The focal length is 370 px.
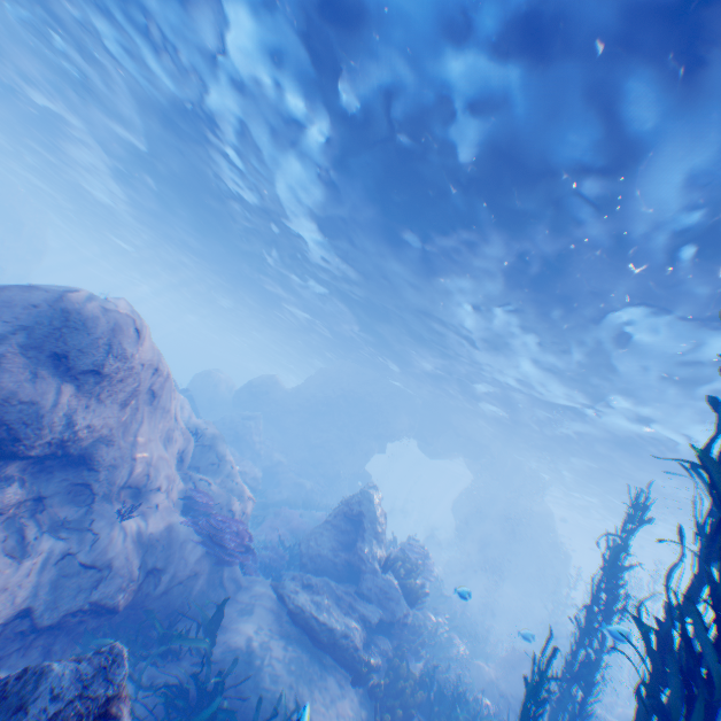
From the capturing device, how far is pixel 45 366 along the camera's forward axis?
6.63 metres

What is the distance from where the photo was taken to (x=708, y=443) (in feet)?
12.8

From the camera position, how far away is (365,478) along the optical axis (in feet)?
102

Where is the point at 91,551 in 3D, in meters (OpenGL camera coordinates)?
(-5.19, -3.68, -7.05)

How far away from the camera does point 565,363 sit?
15.3 metres

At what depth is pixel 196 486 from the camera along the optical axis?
1144 cm

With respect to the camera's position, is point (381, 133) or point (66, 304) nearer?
point (66, 304)

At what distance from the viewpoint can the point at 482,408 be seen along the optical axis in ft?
84.2

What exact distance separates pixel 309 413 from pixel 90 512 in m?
23.1

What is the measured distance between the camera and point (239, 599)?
932 cm

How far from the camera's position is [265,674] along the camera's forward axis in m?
7.40

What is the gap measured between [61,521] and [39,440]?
188 centimetres

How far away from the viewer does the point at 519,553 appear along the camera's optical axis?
3044 centimetres

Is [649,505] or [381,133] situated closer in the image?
[381,133]

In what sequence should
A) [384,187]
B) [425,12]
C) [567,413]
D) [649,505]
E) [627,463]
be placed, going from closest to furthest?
[425,12]
[384,187]
[567,413]
[627,463]
[649,505]

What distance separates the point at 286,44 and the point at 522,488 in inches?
1355

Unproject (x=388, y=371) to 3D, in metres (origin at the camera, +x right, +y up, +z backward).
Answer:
(2.22, -0.86, -29.05)

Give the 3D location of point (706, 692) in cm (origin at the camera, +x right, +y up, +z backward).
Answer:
(300, -288, -320)

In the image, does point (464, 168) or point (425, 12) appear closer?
point (425, 12)

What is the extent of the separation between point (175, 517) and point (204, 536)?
0.95 m

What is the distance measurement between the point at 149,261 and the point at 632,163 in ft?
128

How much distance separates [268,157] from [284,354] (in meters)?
32.7

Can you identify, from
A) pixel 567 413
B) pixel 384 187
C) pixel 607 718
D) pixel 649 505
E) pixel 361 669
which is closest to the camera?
pixel 361 669
